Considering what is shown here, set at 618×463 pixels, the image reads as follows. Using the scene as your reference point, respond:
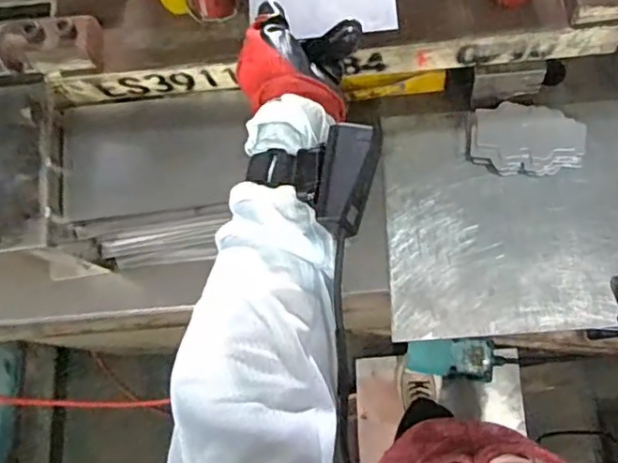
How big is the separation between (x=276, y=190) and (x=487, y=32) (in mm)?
299

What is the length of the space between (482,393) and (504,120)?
90.4 cm

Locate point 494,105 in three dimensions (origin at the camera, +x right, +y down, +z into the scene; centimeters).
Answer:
(21.3, -14.3, 63.6)

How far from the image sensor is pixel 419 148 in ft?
2.18

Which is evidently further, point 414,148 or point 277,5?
point 414,148

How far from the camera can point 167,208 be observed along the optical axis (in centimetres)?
61.9

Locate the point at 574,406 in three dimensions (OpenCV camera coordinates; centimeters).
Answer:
(63.5, 41.7, 131.1)

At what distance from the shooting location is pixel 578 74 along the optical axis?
2.146 feet

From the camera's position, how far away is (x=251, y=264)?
37.5 centimetres

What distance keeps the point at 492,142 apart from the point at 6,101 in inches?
19.30

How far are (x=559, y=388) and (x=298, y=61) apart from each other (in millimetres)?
1180

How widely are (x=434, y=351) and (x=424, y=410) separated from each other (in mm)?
135

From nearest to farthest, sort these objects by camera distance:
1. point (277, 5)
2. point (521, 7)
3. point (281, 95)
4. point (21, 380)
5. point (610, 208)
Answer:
point (281, 95), point (277, 5), point (521, 7), point (610, 208), point (21, 380)

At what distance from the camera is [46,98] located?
62.8 centimetres

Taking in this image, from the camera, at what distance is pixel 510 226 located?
0.63 m

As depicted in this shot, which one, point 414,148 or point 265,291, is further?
point 414,148

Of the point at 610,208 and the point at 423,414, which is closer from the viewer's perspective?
the point at 610,208

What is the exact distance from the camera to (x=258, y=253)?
0.38 meters

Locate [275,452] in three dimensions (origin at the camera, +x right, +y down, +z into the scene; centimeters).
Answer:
(-1.5, 11.3, 31.0)

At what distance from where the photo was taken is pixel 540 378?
1.32 m

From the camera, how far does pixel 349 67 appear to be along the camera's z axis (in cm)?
59.5

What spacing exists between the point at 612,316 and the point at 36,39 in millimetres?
626

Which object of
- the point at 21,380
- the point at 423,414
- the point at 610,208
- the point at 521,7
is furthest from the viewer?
the point at 21,380
